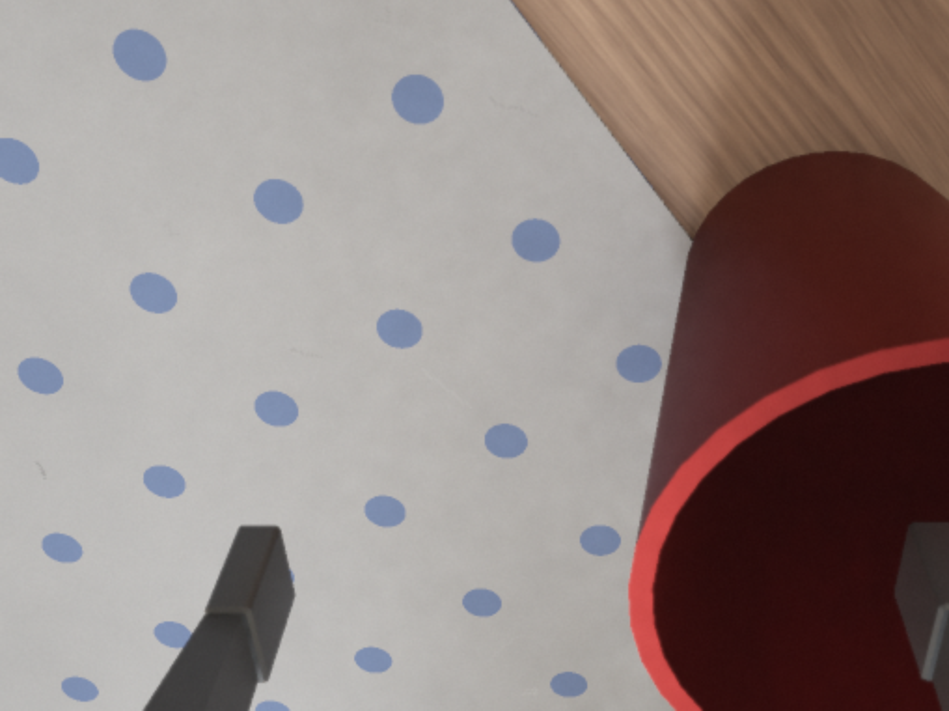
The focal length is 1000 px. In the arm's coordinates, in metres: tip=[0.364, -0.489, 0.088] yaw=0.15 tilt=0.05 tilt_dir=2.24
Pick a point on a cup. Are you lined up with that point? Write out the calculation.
Cup: at (899, 450)
Spot straight below the gripper: (602, 290)
Error right in the image ≈ 0.057 m
Error up in the image ≈ -0.021 m
Image right, in the arm's axes = (cos(yaw), sin(yaw)) = (cos(0.15), sin(0.15)) = (0.989, 0.149)
Image up, in the arm's axes = (-sin(yaw), cos(yaw)) = (-0.149, 0.989)
Move = error right · image right + error up · image up = 0.057 · (0.989, 0.149) + (-0.021) · (-0.149, 0.989) = (0.060, -0.012) m
Goal = tip + move = (0.364, -0.489) + (0.060, -0.012) = (0.424, -0.501) m
Length of the move = √(0.060² + (-0.012)²) = 0.061 m
Lined up (within 0.02 m)? 0.061 ≥ 0.02, so no
